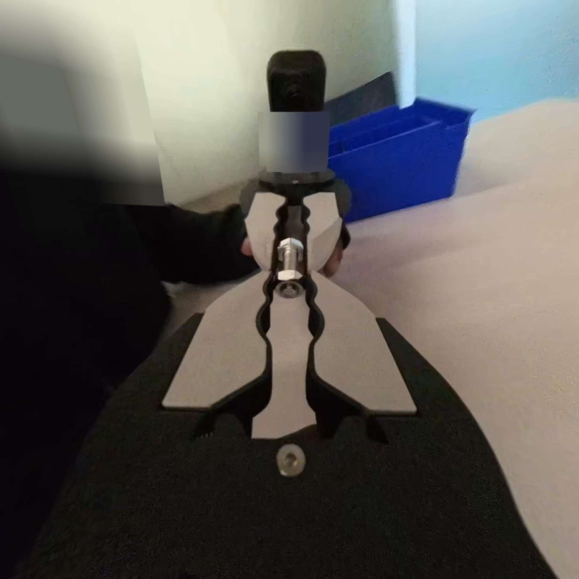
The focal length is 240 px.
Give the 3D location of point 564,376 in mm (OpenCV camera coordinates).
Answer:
(169, 53, 149)

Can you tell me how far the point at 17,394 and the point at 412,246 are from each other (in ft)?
1.22

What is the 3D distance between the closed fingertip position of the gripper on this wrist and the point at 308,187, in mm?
106

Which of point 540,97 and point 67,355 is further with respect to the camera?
point 540,97

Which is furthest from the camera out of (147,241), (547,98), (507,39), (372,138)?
(507,39)

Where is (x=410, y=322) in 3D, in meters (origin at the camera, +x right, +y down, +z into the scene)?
(0.107, 0.029, 0.213)

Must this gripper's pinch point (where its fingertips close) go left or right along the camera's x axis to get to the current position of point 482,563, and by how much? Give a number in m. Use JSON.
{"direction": "right", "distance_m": 0.030}

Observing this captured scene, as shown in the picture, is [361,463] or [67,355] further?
[67,355]

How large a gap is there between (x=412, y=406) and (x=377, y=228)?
12.46 inches

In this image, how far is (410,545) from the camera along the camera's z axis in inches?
1.52

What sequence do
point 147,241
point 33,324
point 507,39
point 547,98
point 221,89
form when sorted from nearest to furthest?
point 33,324, point 147,241, point 547,98, point 507,39, point 221,89

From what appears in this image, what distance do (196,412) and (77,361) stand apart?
21.6 cm

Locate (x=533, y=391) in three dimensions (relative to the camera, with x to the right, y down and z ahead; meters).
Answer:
(0.150, 0.062, 0.149)

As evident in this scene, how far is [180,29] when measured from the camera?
3.089 ft

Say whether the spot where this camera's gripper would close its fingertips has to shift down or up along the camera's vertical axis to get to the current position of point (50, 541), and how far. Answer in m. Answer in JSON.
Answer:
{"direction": "down", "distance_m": 0.053}

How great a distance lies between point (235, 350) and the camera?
0.251 ft

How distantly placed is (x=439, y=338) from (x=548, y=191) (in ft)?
0.83

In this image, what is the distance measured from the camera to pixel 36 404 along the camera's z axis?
6.84 inches

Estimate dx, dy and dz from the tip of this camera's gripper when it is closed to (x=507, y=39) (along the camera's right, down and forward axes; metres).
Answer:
(0.686, -0.774, 0.619)

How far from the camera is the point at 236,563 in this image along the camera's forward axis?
3.7cm

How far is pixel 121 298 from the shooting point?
0.26 meters

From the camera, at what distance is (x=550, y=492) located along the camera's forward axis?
0.12 metres

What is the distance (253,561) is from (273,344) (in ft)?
0.69

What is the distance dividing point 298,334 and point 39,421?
207 mm

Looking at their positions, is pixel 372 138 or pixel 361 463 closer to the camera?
pixel 361 463

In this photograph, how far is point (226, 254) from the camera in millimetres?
350

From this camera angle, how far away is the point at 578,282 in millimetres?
190
